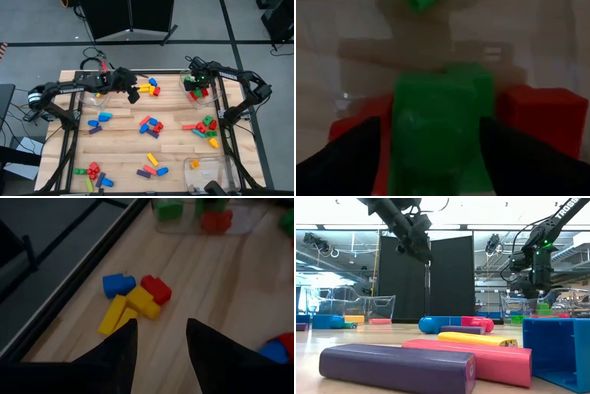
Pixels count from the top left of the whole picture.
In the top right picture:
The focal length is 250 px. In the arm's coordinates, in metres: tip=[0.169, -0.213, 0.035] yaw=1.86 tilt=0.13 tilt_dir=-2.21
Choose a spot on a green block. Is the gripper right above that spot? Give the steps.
Green block: at (440, 120)
Where the gripper would land: (432, 125)
Offset right in the picture ≈ 0.003 m
Offset up in the picture ≈ 0.004 m
Picture right, in the arm's axes = (cos(yaw), sin(yaw)) = (cos(1.86), sin(1.86)) = (-0.285, 0.958)
Picture up, in the arm's axes = (-sin(yaw), cos(yaw)) = (-0.958, -0.285)
Move = offset right · picture right + offset up · picture up = 0.003 · (-0.285, 0.958) + 0.004 · (-0.958, -0.285) = (-0.005, 0.002) m
Goal = tip + move = (0.169, -0.213) + (-0.005, 0.002) = (0.164, -0.211) m
Length of the move = √((-0.005)² + 0.002²) = 0.005 m
Lined up (within 0.02 m)? 0.005 < 0.02, so yes
